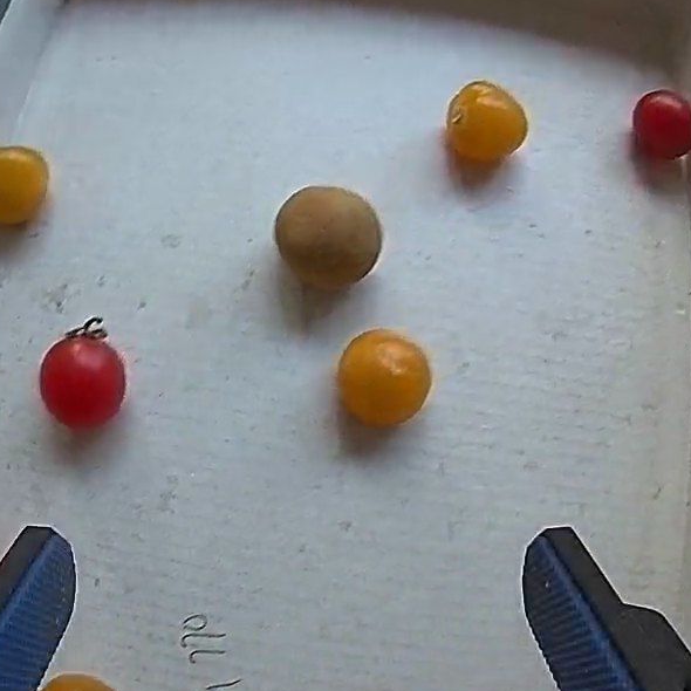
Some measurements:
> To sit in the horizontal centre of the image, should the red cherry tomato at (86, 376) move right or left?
Right.
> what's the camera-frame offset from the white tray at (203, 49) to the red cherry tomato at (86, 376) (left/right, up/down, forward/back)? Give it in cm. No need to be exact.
Left 2 cm / down 10 cm / back 4 cm.
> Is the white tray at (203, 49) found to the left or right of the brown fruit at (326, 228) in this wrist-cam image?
Left.
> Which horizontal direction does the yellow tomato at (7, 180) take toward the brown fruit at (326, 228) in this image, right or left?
Right.
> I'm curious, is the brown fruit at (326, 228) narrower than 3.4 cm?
Yes.
